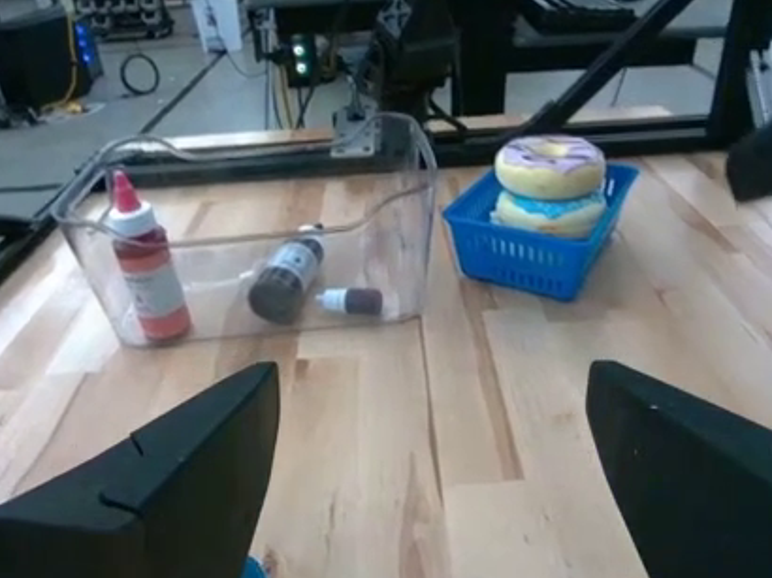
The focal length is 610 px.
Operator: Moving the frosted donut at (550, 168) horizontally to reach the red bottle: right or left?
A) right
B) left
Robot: B
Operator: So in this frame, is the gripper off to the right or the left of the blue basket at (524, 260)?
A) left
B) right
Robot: A
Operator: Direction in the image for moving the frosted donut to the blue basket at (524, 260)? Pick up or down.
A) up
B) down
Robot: B
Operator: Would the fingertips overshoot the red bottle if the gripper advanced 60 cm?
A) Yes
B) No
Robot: A
